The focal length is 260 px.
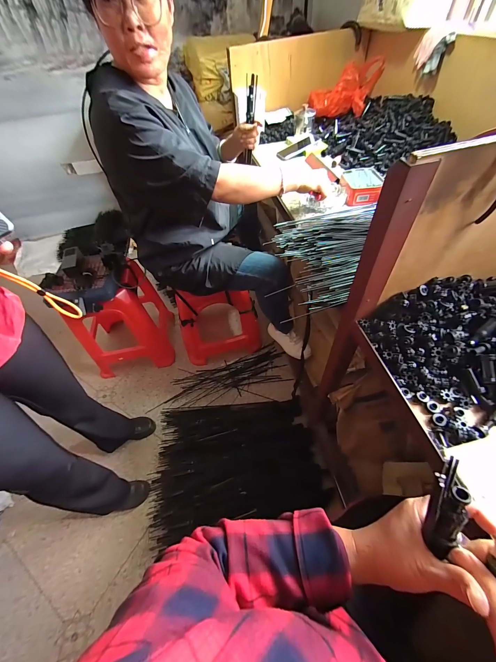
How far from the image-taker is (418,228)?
36.4 cm

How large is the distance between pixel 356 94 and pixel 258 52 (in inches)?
17.79

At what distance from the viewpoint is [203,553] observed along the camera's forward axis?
10.83 inches

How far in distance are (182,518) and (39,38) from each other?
108.55 inches

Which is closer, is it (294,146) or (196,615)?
(196,615)

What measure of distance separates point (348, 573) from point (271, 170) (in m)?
0.76

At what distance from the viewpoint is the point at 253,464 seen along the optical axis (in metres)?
1.05

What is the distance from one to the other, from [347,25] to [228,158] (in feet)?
2.96

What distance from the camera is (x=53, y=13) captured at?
61.23 inches

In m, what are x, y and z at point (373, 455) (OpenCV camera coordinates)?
(0.436, 0.432, 0.904)

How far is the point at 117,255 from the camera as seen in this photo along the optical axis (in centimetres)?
104.3

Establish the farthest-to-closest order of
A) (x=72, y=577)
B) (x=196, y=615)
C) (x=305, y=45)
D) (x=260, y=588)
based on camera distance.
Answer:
(x=305, y=45) > (x=72, y=577) > (x=260, y=588) > (x=196, y=615)

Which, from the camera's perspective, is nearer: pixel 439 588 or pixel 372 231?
pixel 439 588

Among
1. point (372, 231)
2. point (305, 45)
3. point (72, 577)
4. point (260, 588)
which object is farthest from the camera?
point (305, 45)

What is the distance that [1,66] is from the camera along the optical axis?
5.362ft

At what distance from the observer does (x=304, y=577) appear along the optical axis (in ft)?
0.88

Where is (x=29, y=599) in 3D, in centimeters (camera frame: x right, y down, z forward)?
(-77.7, 95.0, 92.3)

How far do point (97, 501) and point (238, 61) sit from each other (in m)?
1.83

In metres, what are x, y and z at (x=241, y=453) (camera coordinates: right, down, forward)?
(-0.027, 0.489, 1.039)

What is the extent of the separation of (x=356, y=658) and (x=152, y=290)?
1469 mm

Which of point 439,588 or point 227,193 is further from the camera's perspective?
point 227,193

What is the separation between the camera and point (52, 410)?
73.6cm

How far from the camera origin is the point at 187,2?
165.2 cm
